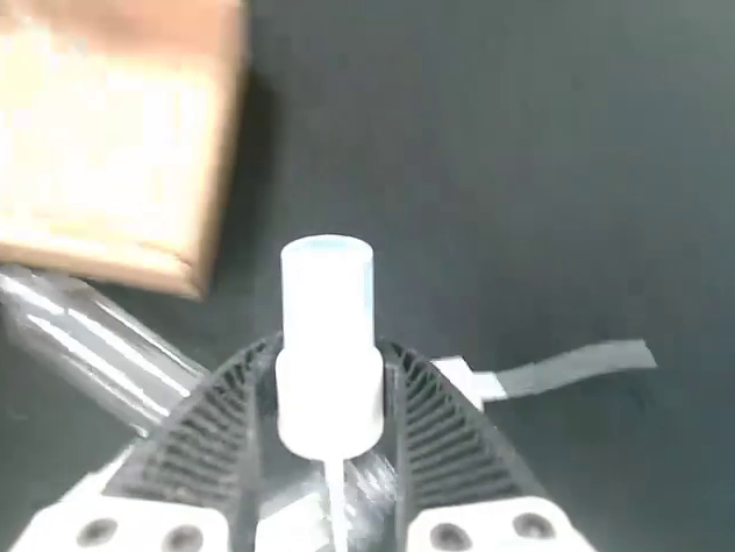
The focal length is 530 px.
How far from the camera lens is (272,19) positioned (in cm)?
32.9

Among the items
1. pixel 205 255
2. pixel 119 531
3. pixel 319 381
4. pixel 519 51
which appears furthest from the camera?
pixel 519 51

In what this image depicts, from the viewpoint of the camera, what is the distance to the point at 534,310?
1.024 ft

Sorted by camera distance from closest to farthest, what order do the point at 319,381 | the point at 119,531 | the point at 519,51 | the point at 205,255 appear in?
the point at 119,531 < the point at 319,381 < the point at 205,255 < the point at 519,51

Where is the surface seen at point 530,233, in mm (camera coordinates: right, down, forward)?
(99, -26, 322)

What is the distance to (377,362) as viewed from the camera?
0.123 metres

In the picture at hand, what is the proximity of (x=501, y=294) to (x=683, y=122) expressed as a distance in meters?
0.180

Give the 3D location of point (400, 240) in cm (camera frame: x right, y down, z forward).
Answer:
(1.9, -2.1, 30.8)

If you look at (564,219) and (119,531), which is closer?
(119,531)

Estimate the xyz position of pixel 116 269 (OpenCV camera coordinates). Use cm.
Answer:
(-11.6, -0.3, 24.4)

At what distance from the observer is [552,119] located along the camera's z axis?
1.118 feet

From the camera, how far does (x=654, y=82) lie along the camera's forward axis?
35.8cm

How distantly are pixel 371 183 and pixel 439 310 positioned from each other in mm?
85

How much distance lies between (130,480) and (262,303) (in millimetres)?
203

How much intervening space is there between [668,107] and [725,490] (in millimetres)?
242

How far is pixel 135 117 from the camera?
30.5 centimetres

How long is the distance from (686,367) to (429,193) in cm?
18.5

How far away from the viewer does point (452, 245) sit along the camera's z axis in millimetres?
313

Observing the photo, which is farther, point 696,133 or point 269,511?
point 696,133

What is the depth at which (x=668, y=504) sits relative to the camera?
0.300 meters

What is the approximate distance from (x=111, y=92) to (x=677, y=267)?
36.1cm

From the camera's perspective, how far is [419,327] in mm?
299

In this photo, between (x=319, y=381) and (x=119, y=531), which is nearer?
(x=119, y=531)
